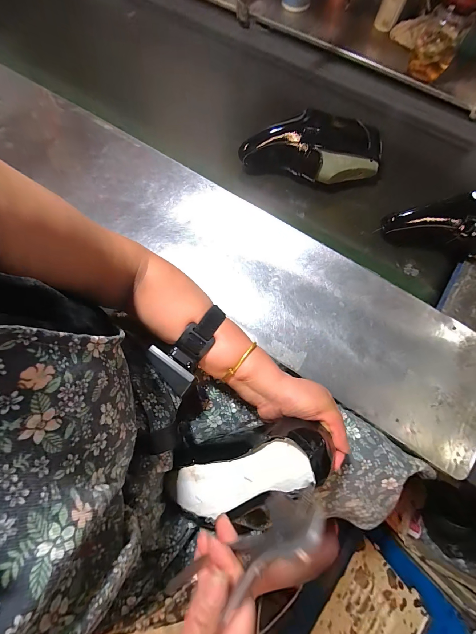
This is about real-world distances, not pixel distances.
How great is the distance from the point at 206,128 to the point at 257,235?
825 millimetres

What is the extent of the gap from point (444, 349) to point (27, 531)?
54.8 centimetres

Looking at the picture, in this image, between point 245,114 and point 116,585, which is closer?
point 116,585

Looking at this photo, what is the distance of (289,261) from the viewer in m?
0.50

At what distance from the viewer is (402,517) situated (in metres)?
0.75

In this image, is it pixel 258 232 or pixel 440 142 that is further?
pixel 440 142

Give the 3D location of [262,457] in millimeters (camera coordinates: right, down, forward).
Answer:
(27, 153, 303)

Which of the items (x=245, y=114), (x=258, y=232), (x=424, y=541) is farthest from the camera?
(x=245, y=114)

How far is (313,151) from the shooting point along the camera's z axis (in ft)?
1.80

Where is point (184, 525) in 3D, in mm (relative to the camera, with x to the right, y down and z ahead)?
(-70, 274, 366)

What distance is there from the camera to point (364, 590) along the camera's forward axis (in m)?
0.70

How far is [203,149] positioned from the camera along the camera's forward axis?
45.63 inches

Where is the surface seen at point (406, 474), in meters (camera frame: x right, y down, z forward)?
(0.224, 0.209, 0.371)

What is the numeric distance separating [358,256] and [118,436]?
514mm

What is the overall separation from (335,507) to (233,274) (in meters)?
0.39

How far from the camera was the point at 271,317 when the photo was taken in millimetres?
481

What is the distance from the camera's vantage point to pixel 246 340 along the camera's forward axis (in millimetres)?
331

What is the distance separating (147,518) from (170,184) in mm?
535

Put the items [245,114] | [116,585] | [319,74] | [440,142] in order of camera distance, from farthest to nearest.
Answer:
1. [245,114]
2. [319,74]
3. [440,142]
4. [116,585]

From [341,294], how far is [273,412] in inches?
10.31

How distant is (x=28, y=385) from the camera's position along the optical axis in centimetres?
15.9

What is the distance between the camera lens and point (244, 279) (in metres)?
0.50

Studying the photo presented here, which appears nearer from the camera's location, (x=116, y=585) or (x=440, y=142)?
(x=116, y=585)
